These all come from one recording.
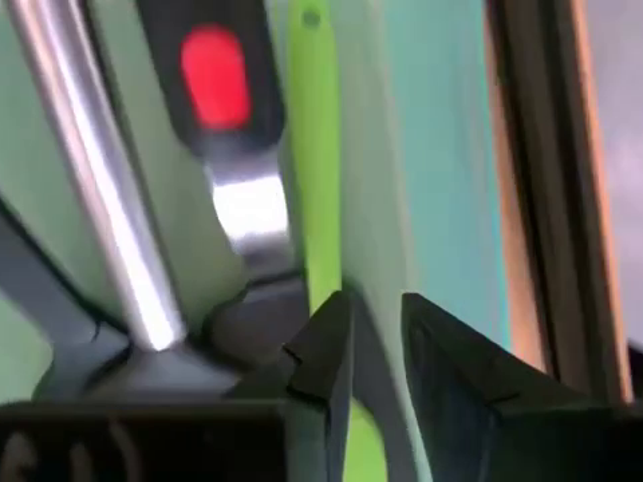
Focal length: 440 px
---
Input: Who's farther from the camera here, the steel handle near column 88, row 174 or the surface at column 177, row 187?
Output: the surface at column 177, row 187
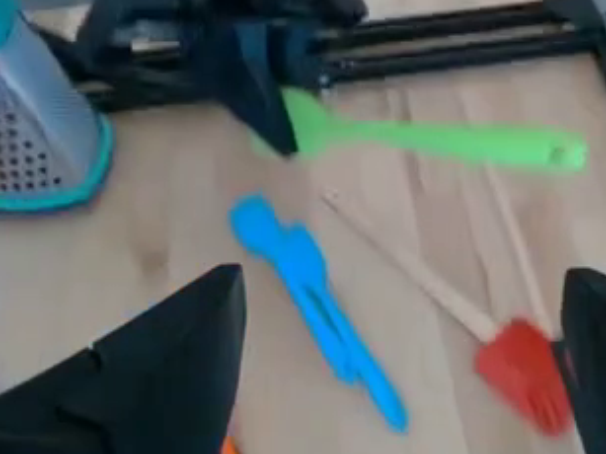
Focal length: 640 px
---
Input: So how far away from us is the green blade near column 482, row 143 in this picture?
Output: 65 cm
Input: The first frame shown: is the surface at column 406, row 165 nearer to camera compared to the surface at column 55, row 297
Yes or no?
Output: no
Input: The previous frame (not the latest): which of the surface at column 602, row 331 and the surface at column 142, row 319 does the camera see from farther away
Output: the surface at column 602, row 331
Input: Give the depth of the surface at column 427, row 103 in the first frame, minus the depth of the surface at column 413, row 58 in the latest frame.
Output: -55 cm
